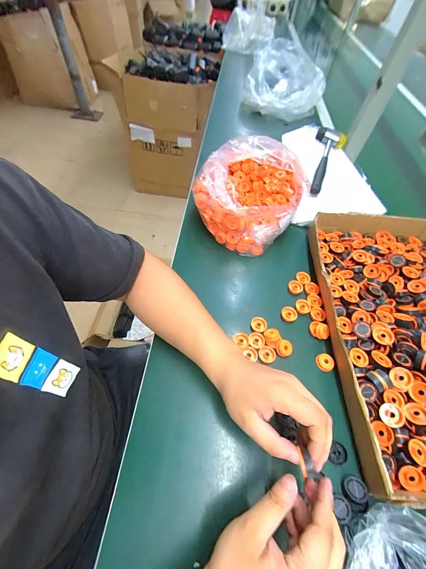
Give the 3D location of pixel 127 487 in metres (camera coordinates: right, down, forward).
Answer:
(-0.102, 0.241, 0.286)

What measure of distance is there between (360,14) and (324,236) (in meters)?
1.811

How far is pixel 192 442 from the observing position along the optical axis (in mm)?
314

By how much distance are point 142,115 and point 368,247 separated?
1.550 metres

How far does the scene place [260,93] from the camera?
0.859 m

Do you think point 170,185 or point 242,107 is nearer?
point 242,107

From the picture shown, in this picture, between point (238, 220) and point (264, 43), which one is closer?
point (238, 220)

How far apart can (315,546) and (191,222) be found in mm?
502

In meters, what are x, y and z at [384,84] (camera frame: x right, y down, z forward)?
(0.366, -0.425, 0.512)

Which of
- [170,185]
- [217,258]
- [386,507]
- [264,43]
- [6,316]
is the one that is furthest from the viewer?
[170,185]

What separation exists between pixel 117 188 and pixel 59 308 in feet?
6.046

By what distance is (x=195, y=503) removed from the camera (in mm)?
281

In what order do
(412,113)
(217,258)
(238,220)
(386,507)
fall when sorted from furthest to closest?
(412,113) → (217,258) → (238,220) → (386,507)

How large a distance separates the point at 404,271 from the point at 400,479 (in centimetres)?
32.3

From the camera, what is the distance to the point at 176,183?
5.533 ft

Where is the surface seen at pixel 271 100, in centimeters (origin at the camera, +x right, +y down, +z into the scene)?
(20.0, -62.3, 81.7)

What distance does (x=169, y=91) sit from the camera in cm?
132.9

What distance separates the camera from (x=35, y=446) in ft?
0.832

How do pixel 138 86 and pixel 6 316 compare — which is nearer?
pixel 6 316

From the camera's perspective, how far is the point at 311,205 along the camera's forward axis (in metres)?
0.600

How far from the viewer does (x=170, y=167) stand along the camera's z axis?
5.336ft

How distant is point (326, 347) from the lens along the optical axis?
1.292 feet

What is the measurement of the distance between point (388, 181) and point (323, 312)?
78.6 centimetres
